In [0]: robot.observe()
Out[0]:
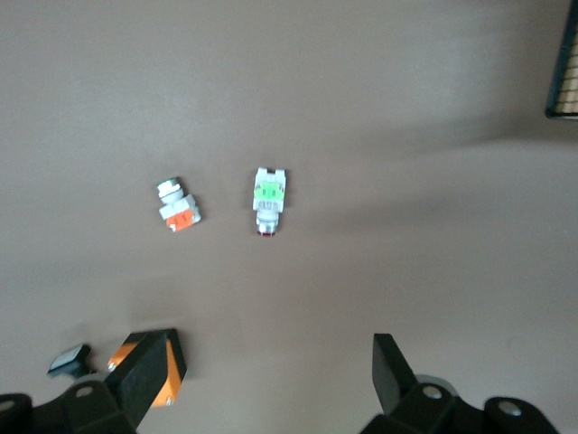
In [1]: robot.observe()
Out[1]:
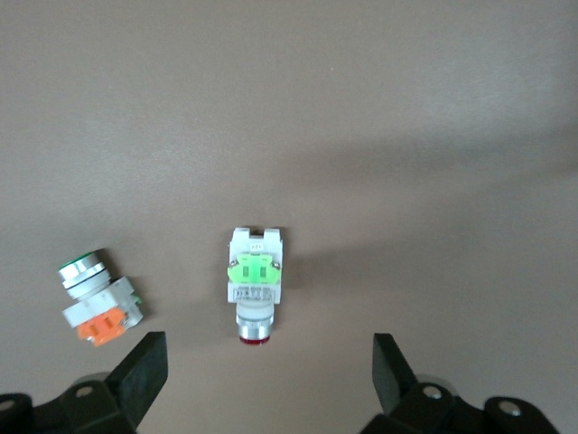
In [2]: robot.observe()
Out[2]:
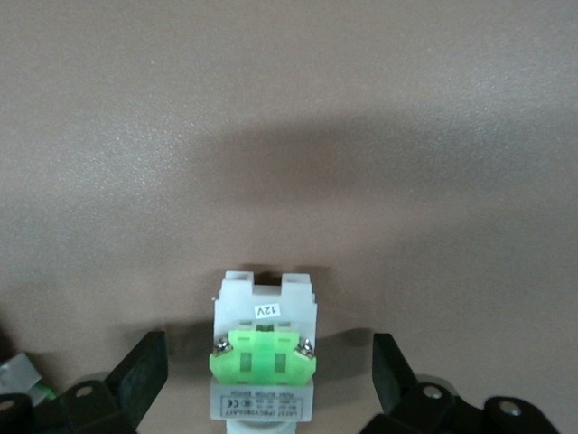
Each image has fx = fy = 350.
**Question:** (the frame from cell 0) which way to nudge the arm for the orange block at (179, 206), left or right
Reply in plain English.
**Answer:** Left, I think.

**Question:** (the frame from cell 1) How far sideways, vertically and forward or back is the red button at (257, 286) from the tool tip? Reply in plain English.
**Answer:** 1.4 cm left, 0.9 cm up and 8.4 cm forward in the hand's frame.

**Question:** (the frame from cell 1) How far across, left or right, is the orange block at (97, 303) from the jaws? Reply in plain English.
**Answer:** That's 12.5 cm left.

